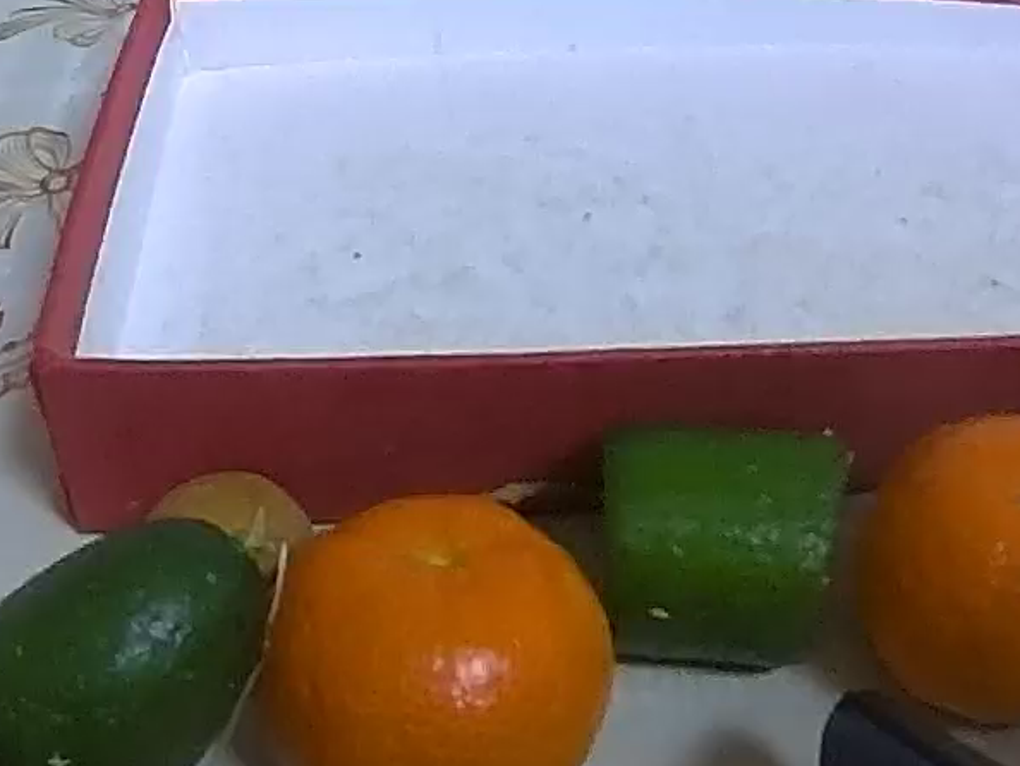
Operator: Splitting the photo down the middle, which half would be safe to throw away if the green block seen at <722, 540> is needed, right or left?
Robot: left
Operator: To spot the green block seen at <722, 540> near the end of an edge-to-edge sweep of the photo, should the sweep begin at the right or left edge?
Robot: left
